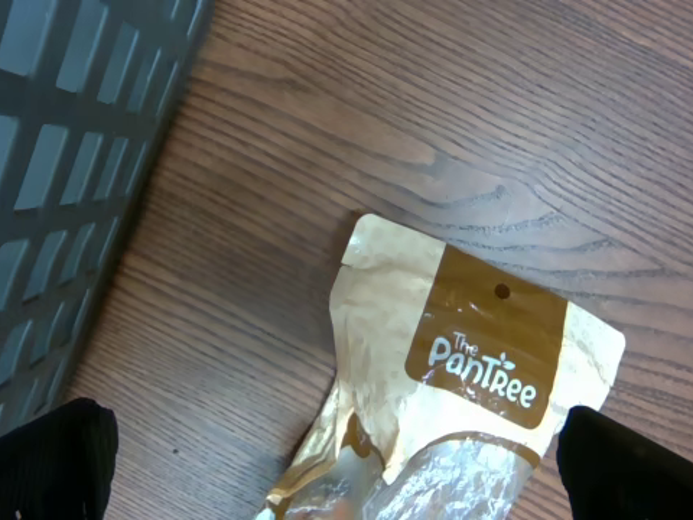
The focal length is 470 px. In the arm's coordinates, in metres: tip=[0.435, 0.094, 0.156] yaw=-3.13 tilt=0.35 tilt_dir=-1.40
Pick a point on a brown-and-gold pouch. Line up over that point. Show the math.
Brown-and-gold pouch: at (475, 367)
Spot straight below the gripper: (345, 302)
Error right in the picture ≈ 0.059 m
Error up in the picture ≈ -0.027 m
Picture right, in the arm's axes = (cos(yaw), sin(yaw)) = (cos(-3.13), sin(-3.13)) = (-1.000, -0.012)
Picture up, in the arm's axes = (-sin(yaw), cos(yaw)) = (0.012, -1.000)
Move = error right * picture right + error up * picture up = 0.059 * (-1.000, -0.012) + (-0.027) * (0.012, -1.000) = (-0.059, 0.026) m
Goal = tip + move = (0.435, 0.094) + (-0.059, 0.026) = (0.376, 0.120) m
Length of the move = sqrt((-0.059)^2 + 0.026^2) = 0.064 m
Already lined up (within 0.02 m)? 0.064 >= 0.02, so no
